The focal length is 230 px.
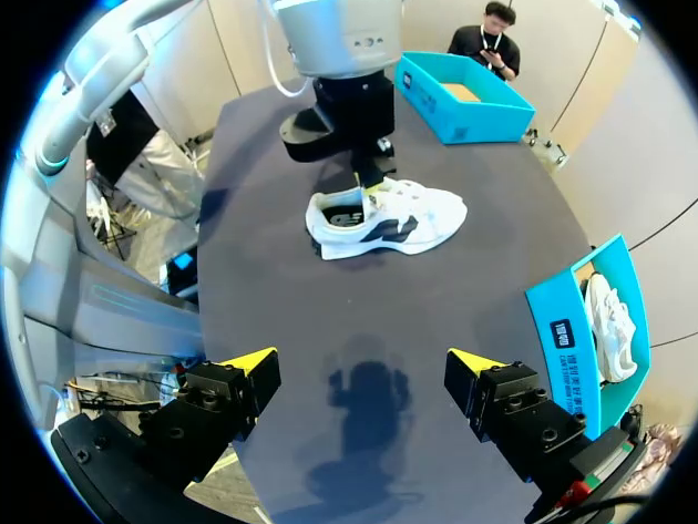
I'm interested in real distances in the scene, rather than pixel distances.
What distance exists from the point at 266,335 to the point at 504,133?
0.780 m

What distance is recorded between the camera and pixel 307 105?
2.029ft

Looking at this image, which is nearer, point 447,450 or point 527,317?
point 447,450

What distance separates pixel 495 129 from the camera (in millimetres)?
466

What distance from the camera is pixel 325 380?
1.150ft

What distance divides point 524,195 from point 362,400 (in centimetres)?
59.2

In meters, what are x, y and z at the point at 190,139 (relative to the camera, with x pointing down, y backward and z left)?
(-1.246, -1.714, 1.630)

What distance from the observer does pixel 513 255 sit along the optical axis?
1.311ft

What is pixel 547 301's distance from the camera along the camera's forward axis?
0.303 meters

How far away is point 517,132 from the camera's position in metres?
0.478

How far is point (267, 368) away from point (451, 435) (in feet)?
1.260

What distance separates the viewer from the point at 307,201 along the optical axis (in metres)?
0.475

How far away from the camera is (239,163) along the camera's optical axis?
54.3cm

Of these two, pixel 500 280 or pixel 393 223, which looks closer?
pixel 393 223

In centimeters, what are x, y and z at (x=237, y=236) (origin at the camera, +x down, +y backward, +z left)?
(-5.5, -46.0, 24.0)

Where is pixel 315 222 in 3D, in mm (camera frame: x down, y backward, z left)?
(-60, -346, 51)

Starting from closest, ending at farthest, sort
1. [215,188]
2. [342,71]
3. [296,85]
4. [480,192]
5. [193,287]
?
[342,71], [480,192], [215,188], [296,85], [193,287]

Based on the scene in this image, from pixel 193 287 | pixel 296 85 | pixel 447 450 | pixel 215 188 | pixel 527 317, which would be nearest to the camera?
pixel 447 450

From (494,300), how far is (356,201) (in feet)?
1.034

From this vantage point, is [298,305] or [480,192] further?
[480,192]

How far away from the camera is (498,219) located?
1.412ft

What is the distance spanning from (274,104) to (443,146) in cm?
57.6

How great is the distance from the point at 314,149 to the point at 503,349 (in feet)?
1.431
